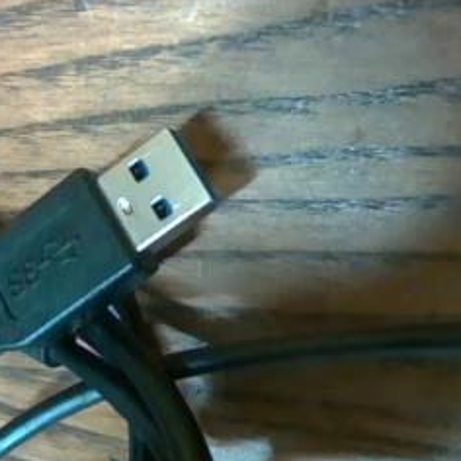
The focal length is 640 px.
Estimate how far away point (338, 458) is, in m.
0.101
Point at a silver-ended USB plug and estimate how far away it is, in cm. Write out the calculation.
Position in the image: (157, 190)
Opposite edges: (129, 153), (184, 232)
Span in pixels = √((184 - 129)² + (232 - 153)²) = 96 px
Real span ≈ 1.3 cm
Depth = focal length × real span / span in pixels = 640 × 1.3 / 96 = 8.7 cm
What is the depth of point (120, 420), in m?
0.114
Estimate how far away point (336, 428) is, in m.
0.099
